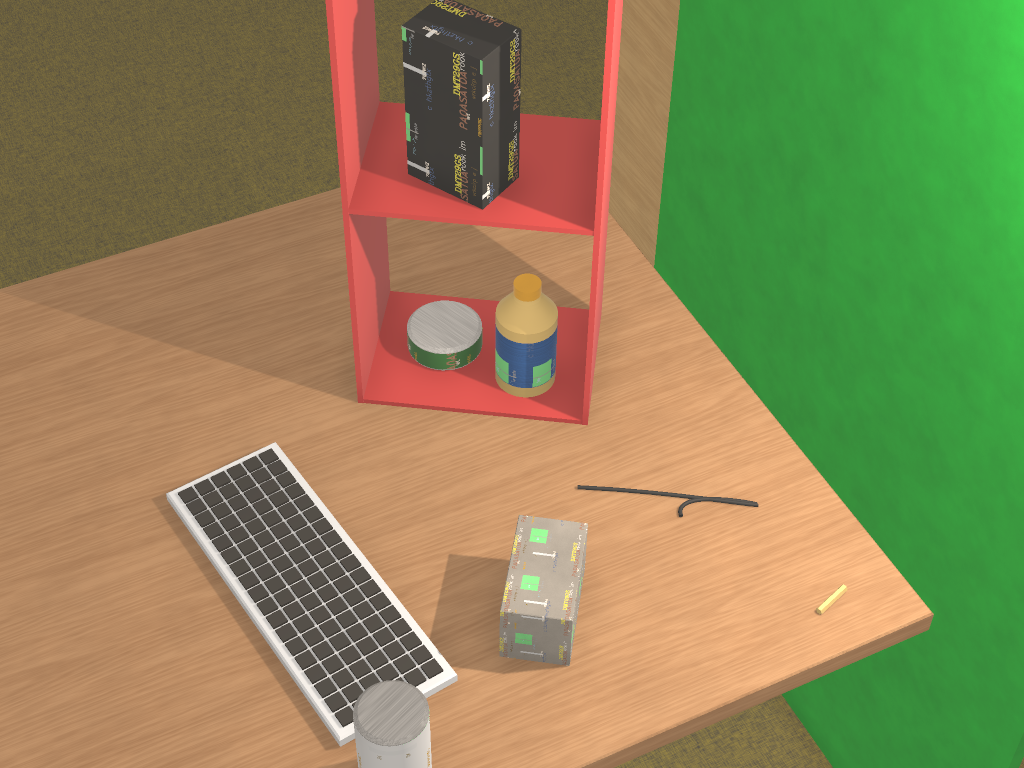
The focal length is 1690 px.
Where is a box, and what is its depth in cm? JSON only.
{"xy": [462, 100], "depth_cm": 158.9}
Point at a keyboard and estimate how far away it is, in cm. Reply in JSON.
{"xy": [306, 586], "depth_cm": 167.9}
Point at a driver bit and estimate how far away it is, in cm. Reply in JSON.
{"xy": [831, 599], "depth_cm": 168.7}
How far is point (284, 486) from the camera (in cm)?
176.8
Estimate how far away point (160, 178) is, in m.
3.443
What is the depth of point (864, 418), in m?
2.103
